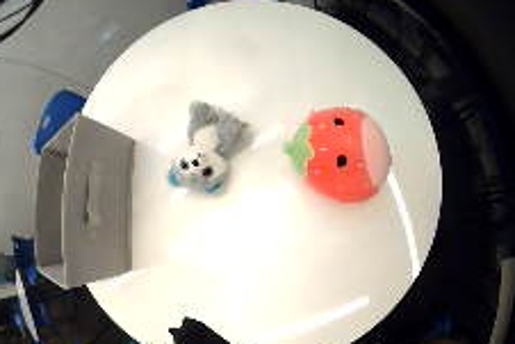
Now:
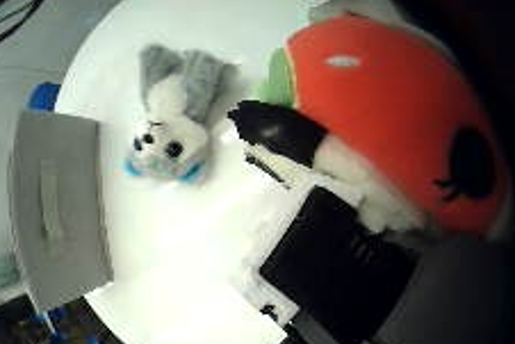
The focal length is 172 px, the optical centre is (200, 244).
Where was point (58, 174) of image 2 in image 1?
[103, 175]
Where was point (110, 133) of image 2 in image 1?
[144, 151]
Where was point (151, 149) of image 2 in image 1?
[194, 169]
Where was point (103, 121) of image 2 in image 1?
[138, 140]
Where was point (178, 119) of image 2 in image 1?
[213, 153]
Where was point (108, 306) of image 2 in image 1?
[120, 293]
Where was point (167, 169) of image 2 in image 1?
[200, 183]
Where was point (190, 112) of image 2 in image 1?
[220, 150]
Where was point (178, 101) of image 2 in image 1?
[213, 142]
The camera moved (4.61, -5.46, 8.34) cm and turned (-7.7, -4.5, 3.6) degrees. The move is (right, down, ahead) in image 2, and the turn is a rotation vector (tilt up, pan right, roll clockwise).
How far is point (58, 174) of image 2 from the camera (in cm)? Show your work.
Same point in image 1: (103, 175)
Lens distortion: too large to triangulate
Depth ≈ 21.0 cm
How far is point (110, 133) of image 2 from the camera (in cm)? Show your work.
Same point in image 1: (144, 151)
Lens distortion: too large to triangulate
Depth ≈ 24.9 cm
